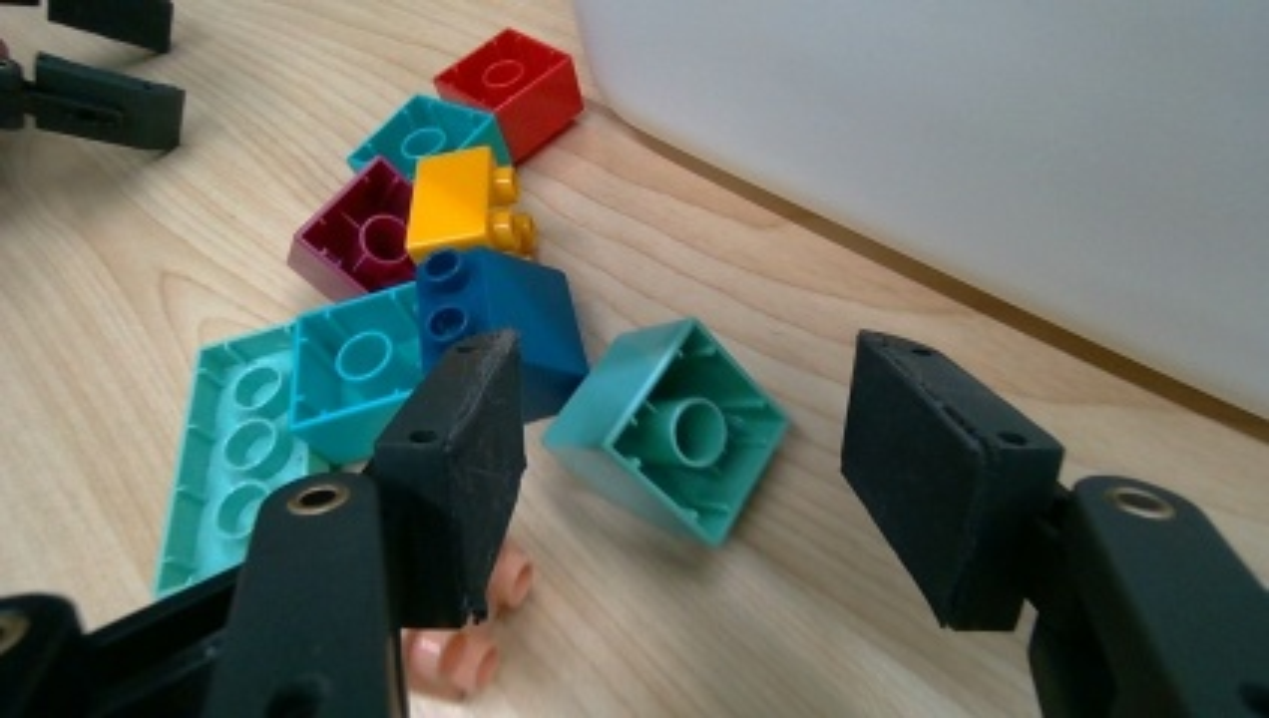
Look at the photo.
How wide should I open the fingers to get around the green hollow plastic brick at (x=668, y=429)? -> Something like 1.6 inches.
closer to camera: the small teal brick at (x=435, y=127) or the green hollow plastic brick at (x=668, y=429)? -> Going with the green hollow plastic brick.
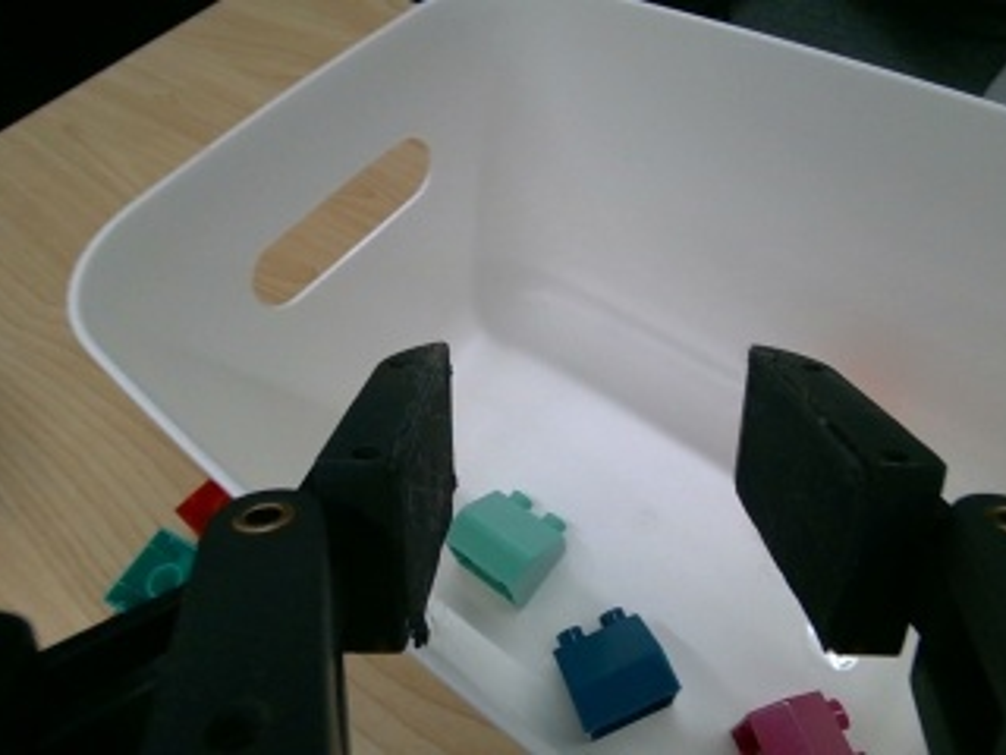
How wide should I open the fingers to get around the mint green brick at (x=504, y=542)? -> Something like 1.5 inches.
